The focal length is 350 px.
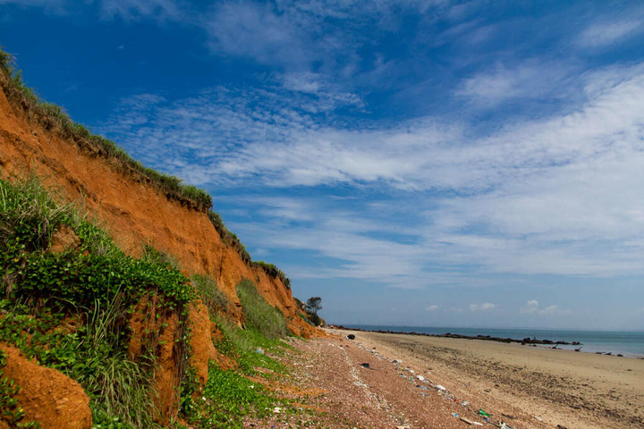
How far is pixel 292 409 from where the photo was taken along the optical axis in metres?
7.24

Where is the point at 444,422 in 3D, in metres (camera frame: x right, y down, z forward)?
(3.17, 5.35, 9.06)

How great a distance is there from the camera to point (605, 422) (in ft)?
42.9

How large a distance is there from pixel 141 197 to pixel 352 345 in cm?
2104

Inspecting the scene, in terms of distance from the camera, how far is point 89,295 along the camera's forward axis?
5.13m

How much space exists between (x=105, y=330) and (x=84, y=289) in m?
0.70

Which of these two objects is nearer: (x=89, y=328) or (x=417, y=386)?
(x=89, y=328)

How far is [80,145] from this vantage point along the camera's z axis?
37.5 ft

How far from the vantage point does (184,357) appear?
5676 millimetres

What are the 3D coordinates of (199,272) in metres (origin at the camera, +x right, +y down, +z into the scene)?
(-5.43, 2.56, 15.65)

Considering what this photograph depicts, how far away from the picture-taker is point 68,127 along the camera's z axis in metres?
11.0

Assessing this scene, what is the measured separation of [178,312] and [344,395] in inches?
229

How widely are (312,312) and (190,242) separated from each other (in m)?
58.1

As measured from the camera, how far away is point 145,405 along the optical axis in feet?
15.9

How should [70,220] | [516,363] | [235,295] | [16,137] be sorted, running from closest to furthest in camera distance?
1. [70,220]
2. [16,137]
3. [235,295]
4. [516,363]

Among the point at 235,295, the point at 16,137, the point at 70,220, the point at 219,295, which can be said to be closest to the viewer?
the point at 70,220

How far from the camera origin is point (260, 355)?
12078 mm

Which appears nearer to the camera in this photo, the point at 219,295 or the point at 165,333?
the point at 165,333

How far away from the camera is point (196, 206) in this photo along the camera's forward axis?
17.9 metres

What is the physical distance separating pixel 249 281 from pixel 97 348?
1968cm

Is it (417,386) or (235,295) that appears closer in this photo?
(417,386)

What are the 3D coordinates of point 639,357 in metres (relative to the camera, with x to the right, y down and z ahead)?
(32.24, 14.59, 35.78)

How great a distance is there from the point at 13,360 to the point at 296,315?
96.8 ft
